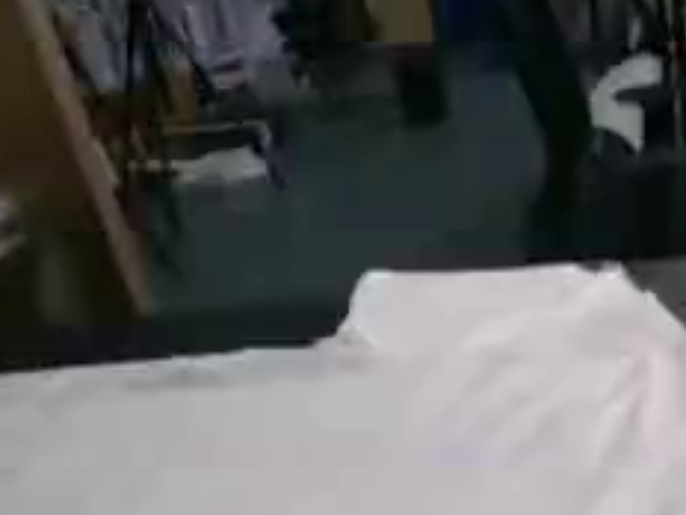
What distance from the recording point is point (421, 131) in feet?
17.377

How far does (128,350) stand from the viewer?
716 mm

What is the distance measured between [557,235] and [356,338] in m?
1.173

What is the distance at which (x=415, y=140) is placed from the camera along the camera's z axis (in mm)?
5165

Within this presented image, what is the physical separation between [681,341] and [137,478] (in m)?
0.302

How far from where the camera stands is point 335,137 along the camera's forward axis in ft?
18.230

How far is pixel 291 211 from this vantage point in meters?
4.291

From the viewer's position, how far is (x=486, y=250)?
3.378 m

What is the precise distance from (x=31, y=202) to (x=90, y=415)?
81.8cm

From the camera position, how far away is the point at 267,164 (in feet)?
16.327

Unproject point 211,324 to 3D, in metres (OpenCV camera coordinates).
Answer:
(-0.089, 0.049, 0.729)

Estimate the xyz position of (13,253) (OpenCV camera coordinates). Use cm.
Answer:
(-41.4, 0.0, 139.6)

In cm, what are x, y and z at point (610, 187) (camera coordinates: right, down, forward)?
(46.5, -12.5, 165.2)

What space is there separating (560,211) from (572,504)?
1373mm

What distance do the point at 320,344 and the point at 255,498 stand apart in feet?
0.579

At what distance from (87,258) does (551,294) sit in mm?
924

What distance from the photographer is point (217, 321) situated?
0.733m

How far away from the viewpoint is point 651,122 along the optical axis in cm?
202.1
